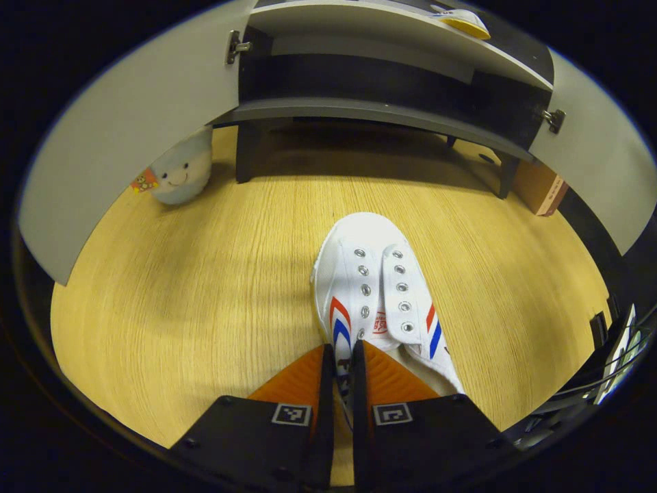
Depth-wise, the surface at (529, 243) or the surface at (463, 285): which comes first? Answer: The surface at (463, 285)
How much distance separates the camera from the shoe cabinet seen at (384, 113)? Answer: 20.3 centimetres
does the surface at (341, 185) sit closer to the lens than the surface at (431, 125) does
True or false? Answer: False
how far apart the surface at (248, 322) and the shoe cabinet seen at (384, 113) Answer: 28.6 centimetres
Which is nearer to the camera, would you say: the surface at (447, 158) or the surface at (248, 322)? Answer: The surface at (248, 322)
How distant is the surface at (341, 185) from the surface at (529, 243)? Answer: 34.4 centimetres
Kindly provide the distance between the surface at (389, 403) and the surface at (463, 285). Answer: 18.9 centimetres
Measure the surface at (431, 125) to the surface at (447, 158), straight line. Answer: 25.3 centimetres
